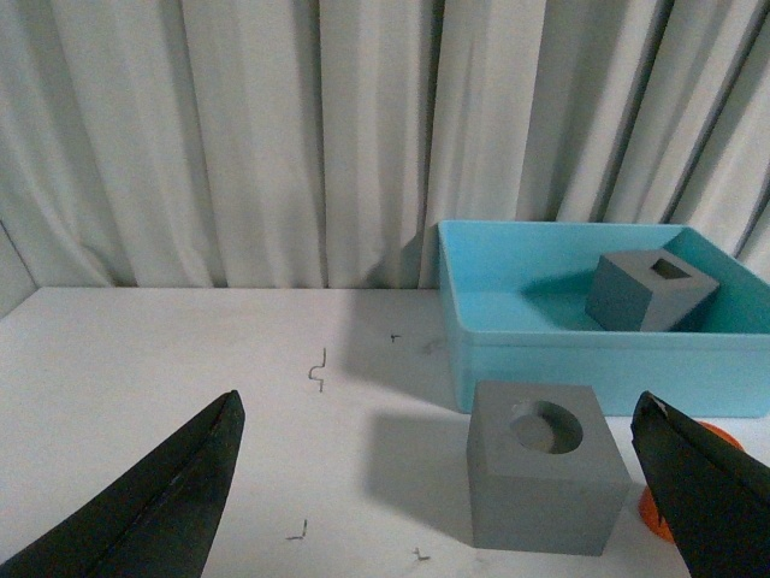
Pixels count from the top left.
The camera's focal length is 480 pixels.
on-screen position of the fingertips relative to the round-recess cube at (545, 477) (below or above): above
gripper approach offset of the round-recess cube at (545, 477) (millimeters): 124
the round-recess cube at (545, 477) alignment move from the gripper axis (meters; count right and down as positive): +0.091, +0.177
